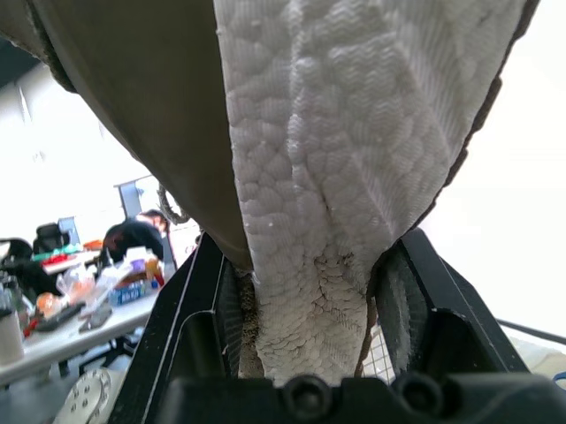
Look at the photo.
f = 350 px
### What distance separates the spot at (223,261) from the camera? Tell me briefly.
The depth of the spot at (223,261) is 3 inches.

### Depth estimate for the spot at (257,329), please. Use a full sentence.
The camera sees the spot at (257,329) at a depth of 3 inches.

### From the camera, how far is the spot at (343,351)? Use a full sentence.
From where the picture was taken, the spot at (343,351) is about 4 inches away.

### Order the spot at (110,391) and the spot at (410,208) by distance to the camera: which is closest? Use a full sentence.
Depth-wise, of the spot at (110,391) and the spot at (410,208), the nearer is the spot at (410,208).

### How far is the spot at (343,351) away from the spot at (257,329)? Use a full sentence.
The actual distance between the spot at (343,351) and the spot at (257,329) is close to 1 inch.

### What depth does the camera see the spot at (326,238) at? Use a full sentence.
From the look of it, the spot at (326,238) is 3 inches from the camera.

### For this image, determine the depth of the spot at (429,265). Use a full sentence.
From the look of it, the spot at (429,265) is 3 inches from the camera.

